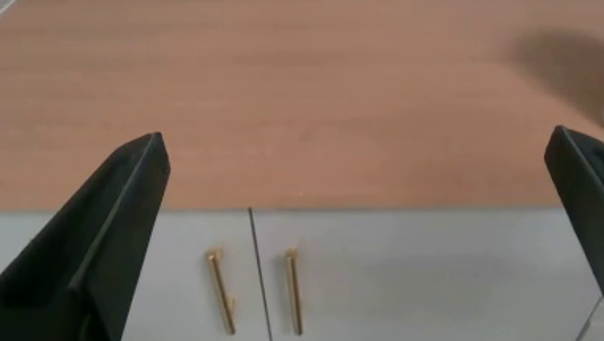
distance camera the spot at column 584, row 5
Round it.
Close to 0.78 m.
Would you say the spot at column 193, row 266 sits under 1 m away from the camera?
Yes.
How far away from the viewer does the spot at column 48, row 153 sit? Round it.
Approximately 0.54 m.
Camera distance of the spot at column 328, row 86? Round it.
0.62 m or so.
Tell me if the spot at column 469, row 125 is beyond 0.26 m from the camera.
Yes.
